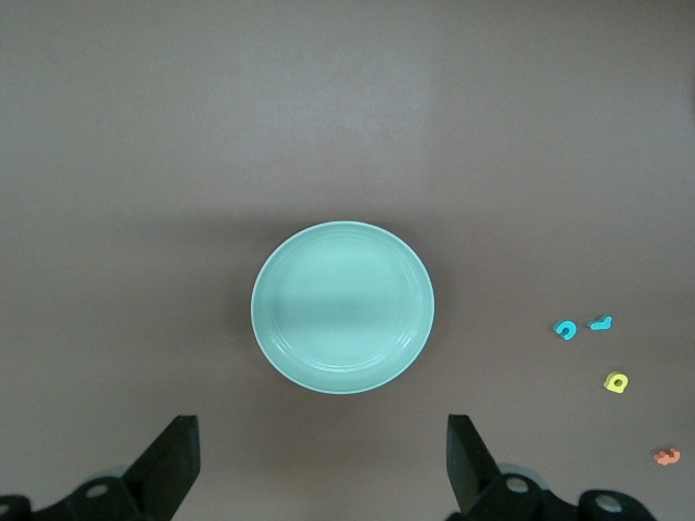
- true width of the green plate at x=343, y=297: 0.20 m
